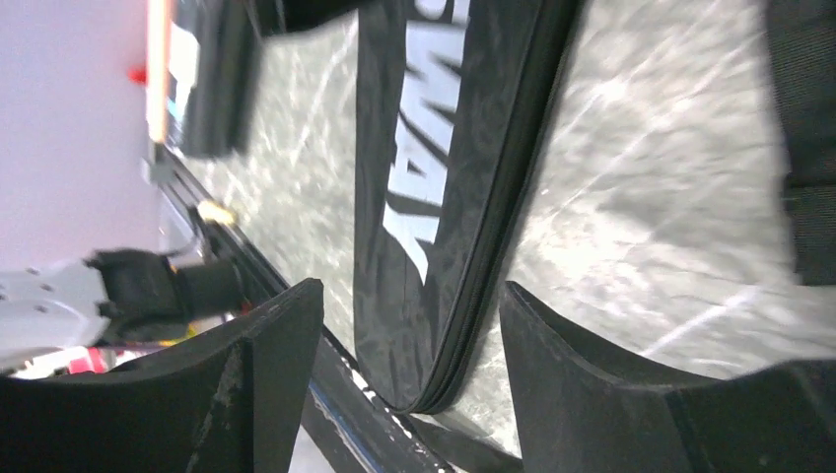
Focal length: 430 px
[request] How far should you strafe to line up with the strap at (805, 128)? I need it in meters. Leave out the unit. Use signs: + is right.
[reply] 0.136
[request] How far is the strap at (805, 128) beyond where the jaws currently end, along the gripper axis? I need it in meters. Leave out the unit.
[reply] 0.040
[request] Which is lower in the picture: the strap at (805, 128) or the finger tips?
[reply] the finger tips
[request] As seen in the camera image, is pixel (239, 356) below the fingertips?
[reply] yes
